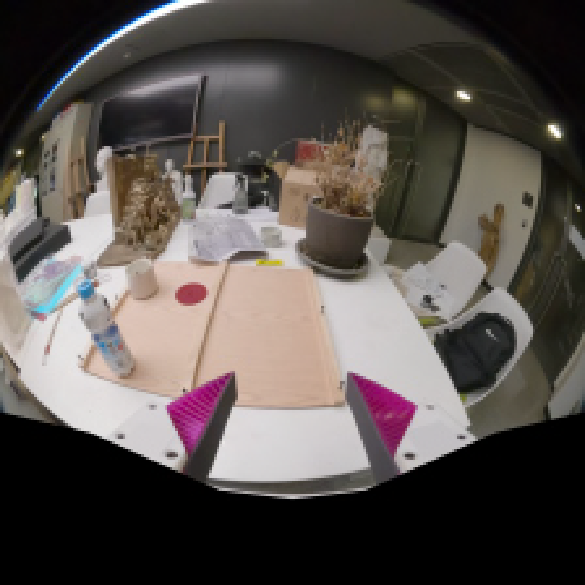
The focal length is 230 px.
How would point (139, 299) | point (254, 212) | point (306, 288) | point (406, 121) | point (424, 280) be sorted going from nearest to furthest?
point (139, 299), point (306, 288), point (254, 212), point (424, 280), point (406, 121)

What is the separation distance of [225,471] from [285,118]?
2831mm

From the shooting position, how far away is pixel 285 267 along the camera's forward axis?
2.468 ft

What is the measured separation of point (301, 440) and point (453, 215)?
14.205ft

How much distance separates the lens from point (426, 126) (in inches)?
88.86

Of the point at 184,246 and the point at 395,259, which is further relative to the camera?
the point at 395,259

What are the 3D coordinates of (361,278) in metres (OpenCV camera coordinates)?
(0.233, -0.045, 0.763)

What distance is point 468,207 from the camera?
304.7 cm

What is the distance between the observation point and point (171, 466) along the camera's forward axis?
2.04 inches

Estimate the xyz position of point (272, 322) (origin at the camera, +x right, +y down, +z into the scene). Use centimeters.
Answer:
(-5.0, 7.4, 53.6)

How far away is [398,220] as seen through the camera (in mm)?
3171

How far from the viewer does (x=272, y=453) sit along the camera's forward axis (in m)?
0.293

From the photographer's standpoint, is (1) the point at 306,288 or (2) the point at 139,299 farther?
(1) the point at 306,288

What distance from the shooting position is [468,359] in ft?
2.390

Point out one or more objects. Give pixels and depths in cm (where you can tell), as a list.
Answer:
- red round coaster (191, 293): 57.6 cm
- black bag (481, 348): 68.5 cm
- potted dry plant (338, 220): 64.7 cm
- pale cup (142, 275): 49.0 cm
- clear plastic water bottle (105, 332)
- white round table (393, 327): 57.7 cm

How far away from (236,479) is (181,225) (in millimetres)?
1016

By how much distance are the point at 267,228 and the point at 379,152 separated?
190.6 cm

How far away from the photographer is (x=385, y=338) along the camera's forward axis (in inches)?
21.31
